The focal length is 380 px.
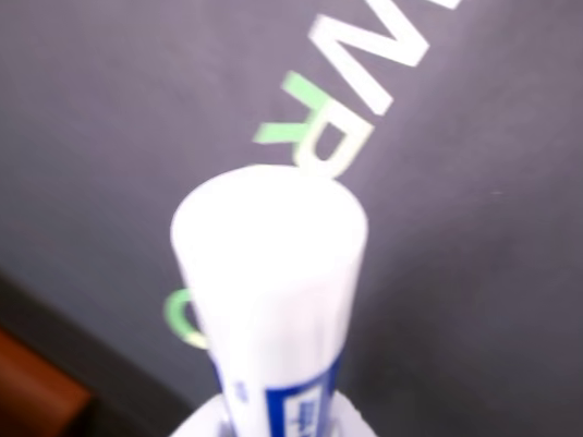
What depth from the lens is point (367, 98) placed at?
0.15 m

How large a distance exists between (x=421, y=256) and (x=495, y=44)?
86mm

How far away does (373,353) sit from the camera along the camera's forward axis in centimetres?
19.0

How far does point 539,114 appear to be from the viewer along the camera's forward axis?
13.9 cm

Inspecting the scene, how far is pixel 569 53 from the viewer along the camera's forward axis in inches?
5.14

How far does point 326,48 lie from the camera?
15.0 cm

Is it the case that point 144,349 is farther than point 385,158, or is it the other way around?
point 144,349

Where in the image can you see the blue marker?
(279, 328)

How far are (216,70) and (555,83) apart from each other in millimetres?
129

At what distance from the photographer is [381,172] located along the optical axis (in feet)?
0.53

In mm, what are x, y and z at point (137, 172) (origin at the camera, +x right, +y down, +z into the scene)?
(-77, -23, 191)

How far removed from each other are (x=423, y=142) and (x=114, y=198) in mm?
154

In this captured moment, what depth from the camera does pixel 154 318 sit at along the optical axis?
22.3 cm

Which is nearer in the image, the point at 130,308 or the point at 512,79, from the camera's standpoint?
the point at 512,79

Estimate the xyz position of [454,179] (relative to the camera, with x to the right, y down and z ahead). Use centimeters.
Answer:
(6.6, -1.6, 15.3)

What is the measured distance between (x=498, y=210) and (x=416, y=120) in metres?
0.05

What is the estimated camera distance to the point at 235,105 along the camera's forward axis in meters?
0.17

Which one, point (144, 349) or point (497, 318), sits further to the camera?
point (144, 349)
